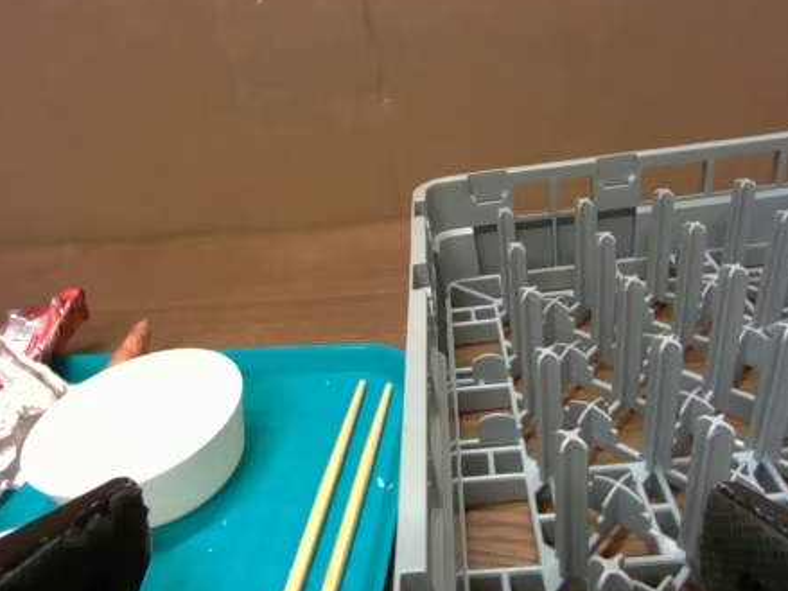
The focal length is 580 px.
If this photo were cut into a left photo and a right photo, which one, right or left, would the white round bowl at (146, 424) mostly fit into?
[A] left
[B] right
[A] left
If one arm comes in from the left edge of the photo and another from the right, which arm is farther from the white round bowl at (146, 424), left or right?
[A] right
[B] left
[A] right
